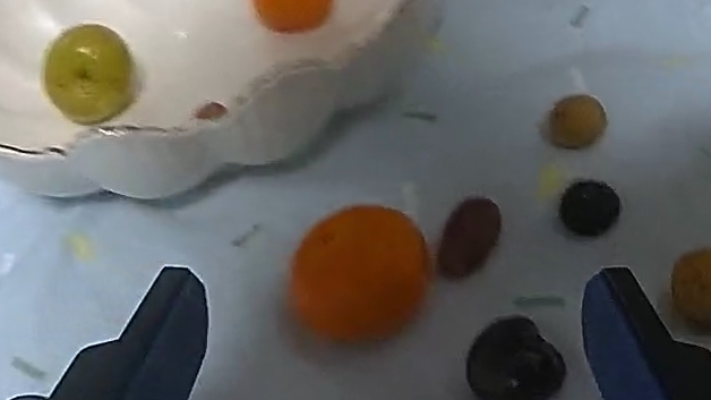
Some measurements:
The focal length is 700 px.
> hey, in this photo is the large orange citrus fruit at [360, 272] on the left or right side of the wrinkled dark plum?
left
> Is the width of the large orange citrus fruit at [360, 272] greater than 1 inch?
Yes.
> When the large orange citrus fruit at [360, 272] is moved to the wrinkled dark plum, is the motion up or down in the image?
down
